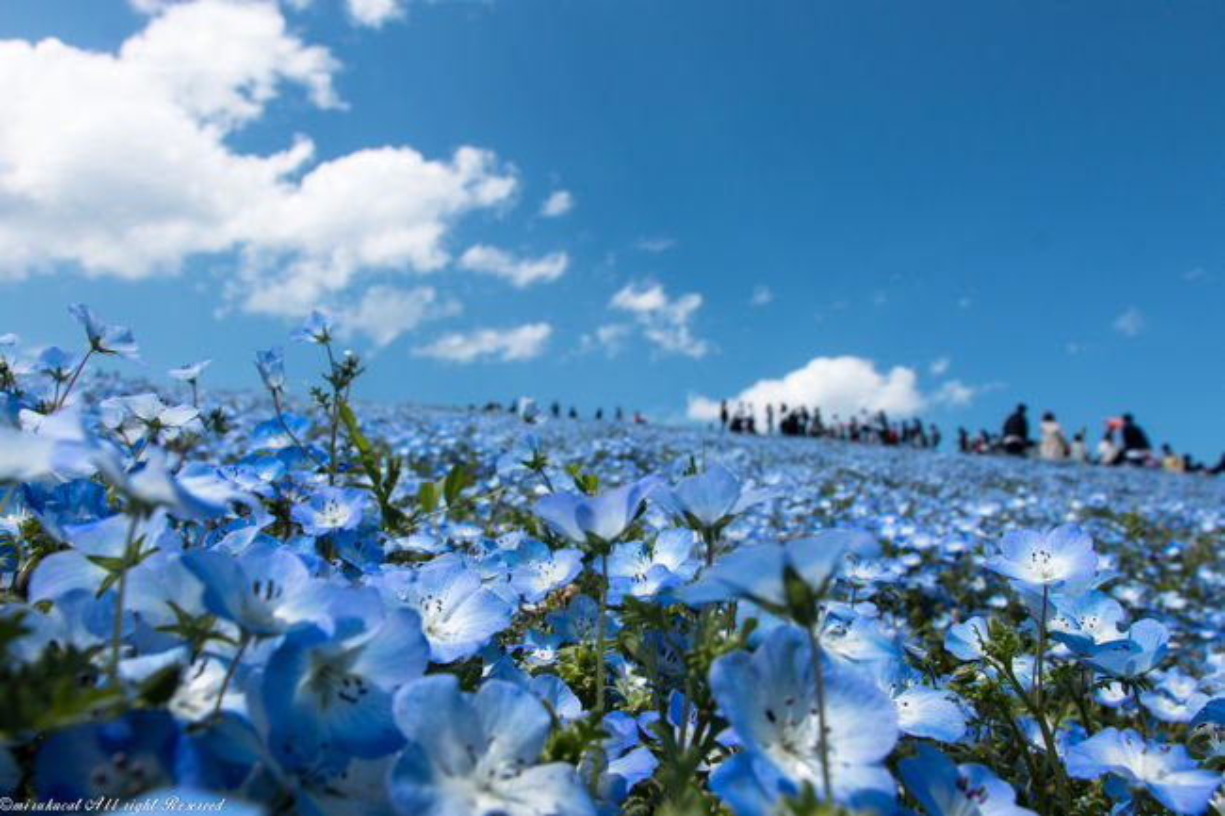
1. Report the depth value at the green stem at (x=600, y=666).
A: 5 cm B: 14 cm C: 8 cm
B: 14 cm
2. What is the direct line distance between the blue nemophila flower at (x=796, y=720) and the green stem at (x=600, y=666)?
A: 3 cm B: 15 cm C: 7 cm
A: 3 cm
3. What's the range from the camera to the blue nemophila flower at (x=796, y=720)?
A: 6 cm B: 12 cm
B: 12 cm
